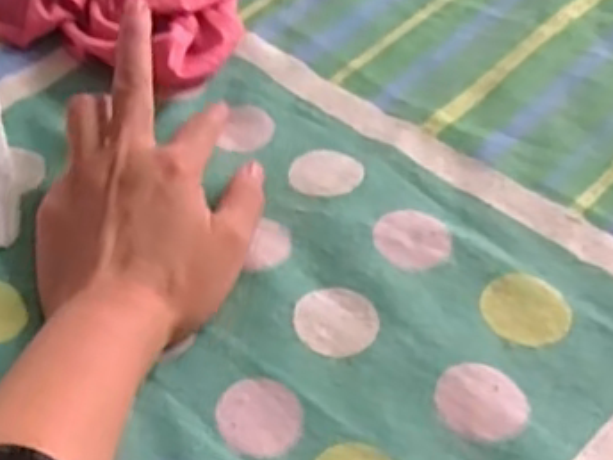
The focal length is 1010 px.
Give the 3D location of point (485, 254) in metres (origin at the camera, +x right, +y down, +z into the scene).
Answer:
(0.076, 0.010, 0.456)

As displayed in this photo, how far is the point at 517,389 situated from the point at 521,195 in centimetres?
11.0

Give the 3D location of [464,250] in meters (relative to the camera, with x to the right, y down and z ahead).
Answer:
(0.067, 0.009, 0.456)

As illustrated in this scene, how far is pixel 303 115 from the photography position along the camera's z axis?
52.6cm

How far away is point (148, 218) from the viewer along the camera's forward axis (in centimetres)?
42.8

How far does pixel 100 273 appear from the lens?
41.1 cm

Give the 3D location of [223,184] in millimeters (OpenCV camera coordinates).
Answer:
(-40, -22, 476)

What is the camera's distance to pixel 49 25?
552 mm

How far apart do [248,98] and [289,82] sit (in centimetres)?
2.5

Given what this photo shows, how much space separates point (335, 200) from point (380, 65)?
0.112 m

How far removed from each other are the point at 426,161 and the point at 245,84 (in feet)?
0.362

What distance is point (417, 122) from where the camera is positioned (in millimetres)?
517

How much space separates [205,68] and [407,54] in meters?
0.111

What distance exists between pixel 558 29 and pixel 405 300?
0.216 metres

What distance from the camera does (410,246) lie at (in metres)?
0.456

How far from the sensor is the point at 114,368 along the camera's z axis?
0.367 metres

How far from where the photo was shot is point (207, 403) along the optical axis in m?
0.402

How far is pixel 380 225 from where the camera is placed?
46.4cm
